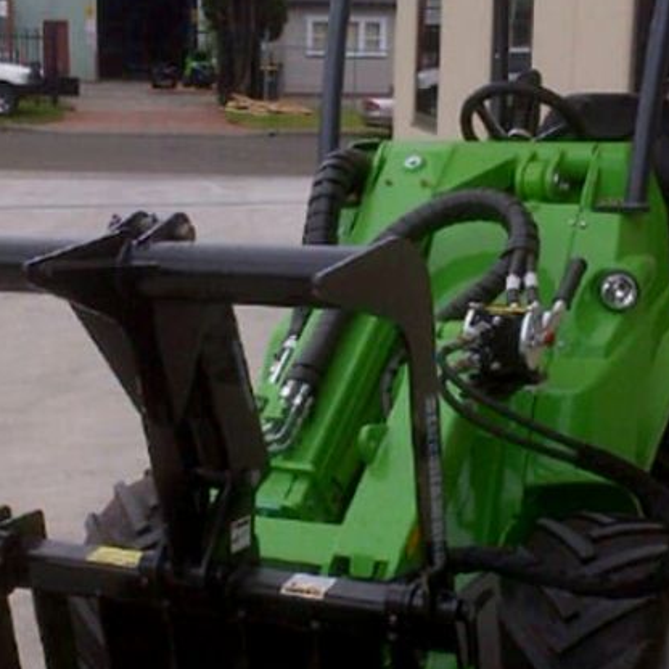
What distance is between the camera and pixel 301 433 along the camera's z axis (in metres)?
3.66

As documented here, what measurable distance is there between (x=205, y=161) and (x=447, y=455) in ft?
69.8

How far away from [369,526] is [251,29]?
3909 centimetres

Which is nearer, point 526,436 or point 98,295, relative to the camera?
point 98,295

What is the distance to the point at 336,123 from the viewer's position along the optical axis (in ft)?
15.9

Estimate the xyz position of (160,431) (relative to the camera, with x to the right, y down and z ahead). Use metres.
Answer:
(-0.30, 0.17, 2.96)

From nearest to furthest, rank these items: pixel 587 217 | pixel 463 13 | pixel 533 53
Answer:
pixel 587 217, pixel 533 53, pixel 463 13

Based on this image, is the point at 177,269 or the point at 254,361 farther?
the point at 254,361

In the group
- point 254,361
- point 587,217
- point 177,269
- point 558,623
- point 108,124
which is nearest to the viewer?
point 177,269

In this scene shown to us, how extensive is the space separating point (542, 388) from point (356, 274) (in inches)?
48.9

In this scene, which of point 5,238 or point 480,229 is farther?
point 480,229

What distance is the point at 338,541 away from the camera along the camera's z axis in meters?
3.36

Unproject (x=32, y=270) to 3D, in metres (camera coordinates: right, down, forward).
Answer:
(-0.48, -0.10, 2.73)

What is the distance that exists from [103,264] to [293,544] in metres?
0.86

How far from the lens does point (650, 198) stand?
13.8 ft

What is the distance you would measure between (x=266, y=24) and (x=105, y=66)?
12.6 m

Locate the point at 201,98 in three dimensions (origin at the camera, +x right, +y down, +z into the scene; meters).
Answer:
(-3.38, -6.00, 43.77)

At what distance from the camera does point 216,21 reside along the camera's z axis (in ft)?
137

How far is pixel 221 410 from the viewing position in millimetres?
3009

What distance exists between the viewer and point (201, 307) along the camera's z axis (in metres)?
2.89

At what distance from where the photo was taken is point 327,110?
487cm

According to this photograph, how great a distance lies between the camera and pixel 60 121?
35041mm

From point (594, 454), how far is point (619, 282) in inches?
21.6
